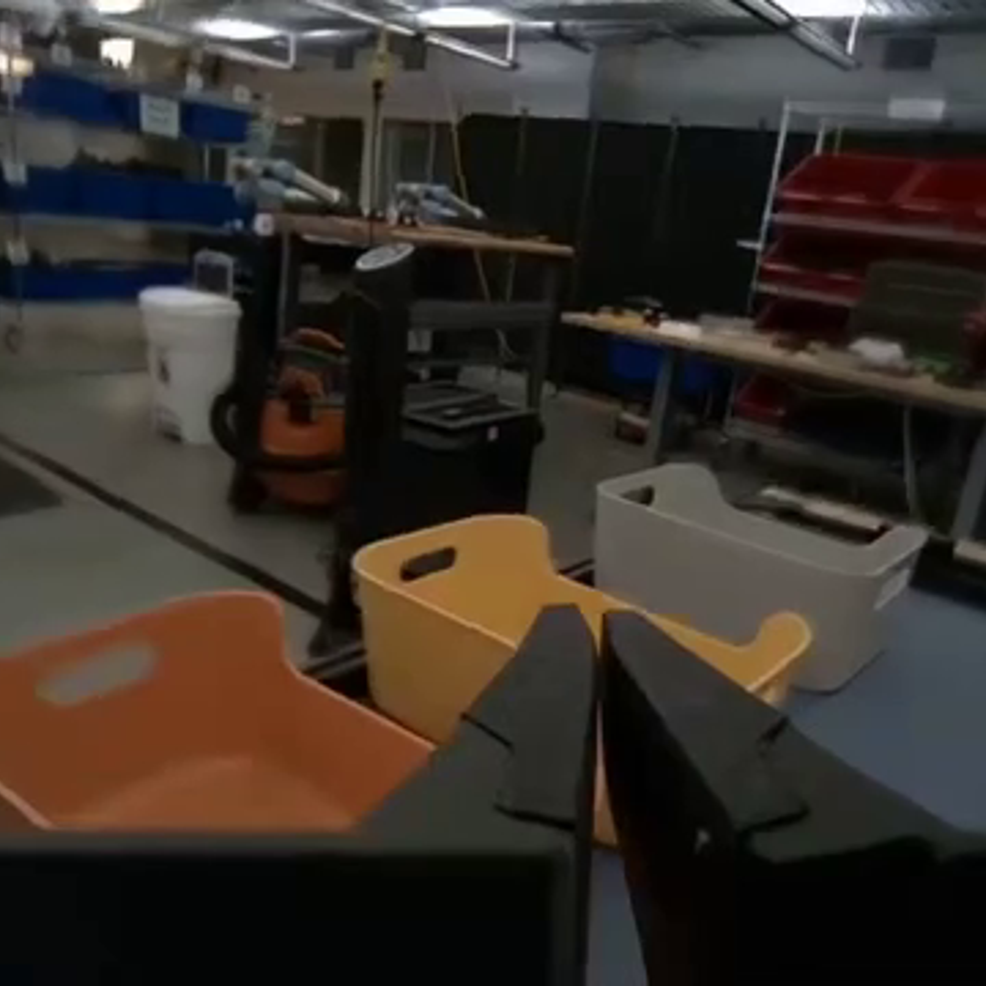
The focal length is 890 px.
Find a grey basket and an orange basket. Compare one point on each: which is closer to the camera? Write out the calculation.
Grey basket: pixel (718, 565), depth ≈ 54.3 cm
Orange basket: pixel (141, 727), depth ≈ 36.6 cm
Depths: 36.6 < 54.3
Closer: orange basket
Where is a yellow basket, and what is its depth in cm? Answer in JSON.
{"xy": [456, 579], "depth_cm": 51.1}
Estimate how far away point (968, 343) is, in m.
2.830
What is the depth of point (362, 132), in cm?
503.7
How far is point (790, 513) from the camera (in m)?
0.841
